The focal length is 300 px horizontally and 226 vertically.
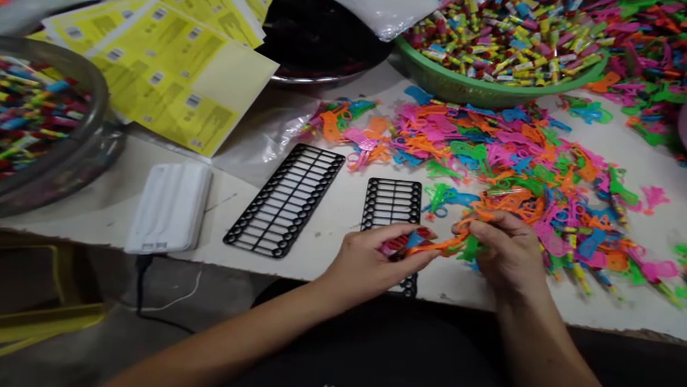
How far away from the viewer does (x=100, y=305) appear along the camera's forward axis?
3.084 feet

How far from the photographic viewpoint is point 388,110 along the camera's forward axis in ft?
1.61

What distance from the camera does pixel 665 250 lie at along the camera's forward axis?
1.320 feet

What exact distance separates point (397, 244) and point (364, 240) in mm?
29

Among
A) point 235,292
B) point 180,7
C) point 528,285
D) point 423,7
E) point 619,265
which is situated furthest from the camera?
point 235,292

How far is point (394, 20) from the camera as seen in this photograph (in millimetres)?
336

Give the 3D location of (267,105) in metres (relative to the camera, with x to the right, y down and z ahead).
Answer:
(-0.128, -0.204, 0.522)

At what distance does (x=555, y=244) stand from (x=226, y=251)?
1.421 ft

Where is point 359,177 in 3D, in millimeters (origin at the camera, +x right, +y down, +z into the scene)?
(28, -34, 454)

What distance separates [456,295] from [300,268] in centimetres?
20.9

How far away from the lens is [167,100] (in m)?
0.45

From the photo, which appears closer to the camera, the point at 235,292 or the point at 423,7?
the point at 423,7

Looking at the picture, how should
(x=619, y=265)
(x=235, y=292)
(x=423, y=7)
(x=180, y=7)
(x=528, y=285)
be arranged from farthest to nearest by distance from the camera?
1. (x=235, y=292)
2. (x=180, y=7)
3. (x=619, y=265)
4. (x=423, y=7)
5. (x=528, y=285)

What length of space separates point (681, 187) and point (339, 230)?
0.59 m

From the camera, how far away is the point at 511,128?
0.44m

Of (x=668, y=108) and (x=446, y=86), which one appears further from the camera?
(x=668, y=108)

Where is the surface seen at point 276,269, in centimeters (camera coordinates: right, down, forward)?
(-8.1, 12.5, 41.0)

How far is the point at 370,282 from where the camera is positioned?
0.831 ft

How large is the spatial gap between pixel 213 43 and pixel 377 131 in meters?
0.28

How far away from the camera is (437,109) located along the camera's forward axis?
0.46 meters

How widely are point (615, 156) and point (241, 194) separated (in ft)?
2.12

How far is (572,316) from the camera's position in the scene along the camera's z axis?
0.38 metres

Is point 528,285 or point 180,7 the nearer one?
point 528,285
